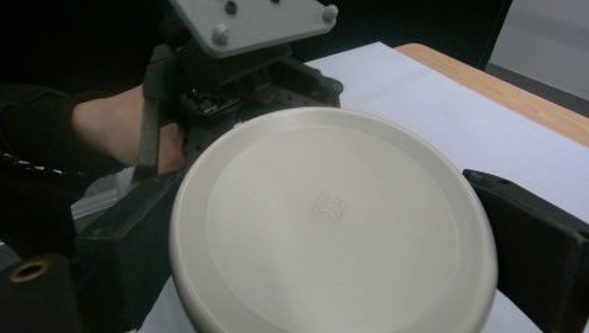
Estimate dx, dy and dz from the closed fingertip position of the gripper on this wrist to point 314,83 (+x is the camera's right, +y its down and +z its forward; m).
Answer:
(0.003, -0.054, 0.063)

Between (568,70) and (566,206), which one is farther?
(568,70)

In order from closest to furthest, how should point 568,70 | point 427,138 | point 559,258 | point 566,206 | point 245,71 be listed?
point 559,258, point 245,71, point 566,206, point 427,138, point 568,70

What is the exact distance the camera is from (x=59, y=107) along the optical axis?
210 millimetres

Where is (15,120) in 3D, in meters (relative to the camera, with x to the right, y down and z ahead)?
(-0.190, -0.032, 0.205)

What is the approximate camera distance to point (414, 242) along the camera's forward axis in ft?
0.231

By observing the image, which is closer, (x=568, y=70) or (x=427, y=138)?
(x=427, y=138)

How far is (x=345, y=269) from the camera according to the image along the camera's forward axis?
0.217 ft

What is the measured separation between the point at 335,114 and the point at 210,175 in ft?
0.139

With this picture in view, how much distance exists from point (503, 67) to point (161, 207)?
2.047m

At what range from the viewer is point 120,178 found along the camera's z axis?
0.357 m

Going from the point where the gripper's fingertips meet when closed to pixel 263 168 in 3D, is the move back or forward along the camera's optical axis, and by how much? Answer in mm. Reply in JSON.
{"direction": "back", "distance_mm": 31}

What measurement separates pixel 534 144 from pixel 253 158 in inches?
16.04

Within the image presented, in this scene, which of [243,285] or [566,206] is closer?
[243,285]

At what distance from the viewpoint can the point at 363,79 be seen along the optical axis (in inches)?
19.28

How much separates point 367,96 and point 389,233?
412mm

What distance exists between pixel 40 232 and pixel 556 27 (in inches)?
78.99

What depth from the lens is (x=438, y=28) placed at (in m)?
1.076

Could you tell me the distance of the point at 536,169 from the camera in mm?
329

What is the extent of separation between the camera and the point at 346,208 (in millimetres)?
75

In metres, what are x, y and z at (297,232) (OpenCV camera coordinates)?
(0.001, 0.016, 0.071)

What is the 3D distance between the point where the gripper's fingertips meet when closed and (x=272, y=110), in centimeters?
6.3

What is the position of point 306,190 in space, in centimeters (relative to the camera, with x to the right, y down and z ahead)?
(0.3, 0.6, 7.8)

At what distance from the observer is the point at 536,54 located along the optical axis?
150.5cm

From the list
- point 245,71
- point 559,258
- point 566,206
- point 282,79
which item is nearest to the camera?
point 559,258

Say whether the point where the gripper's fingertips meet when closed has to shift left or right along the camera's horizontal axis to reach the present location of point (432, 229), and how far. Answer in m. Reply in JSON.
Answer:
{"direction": "right", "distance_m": 0.025}
